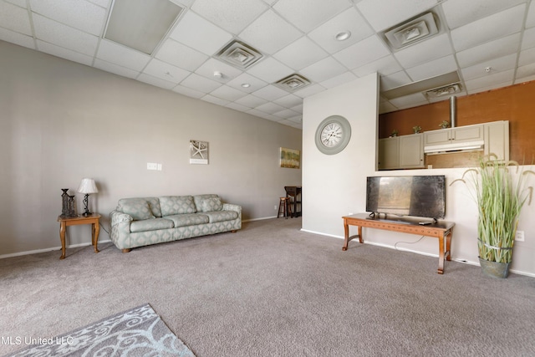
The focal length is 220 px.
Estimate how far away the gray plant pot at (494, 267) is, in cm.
241.4
